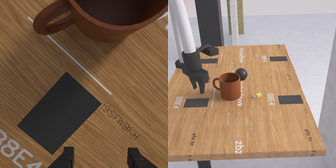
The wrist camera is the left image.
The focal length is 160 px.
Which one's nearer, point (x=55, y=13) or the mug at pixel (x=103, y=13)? point (x=55, y=13)
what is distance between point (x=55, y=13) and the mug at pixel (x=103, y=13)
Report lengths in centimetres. 8.4 centimetres
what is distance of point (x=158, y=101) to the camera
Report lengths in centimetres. 20.6 centimetres
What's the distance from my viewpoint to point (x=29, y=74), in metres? 0.202 metres
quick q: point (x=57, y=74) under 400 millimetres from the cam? yes
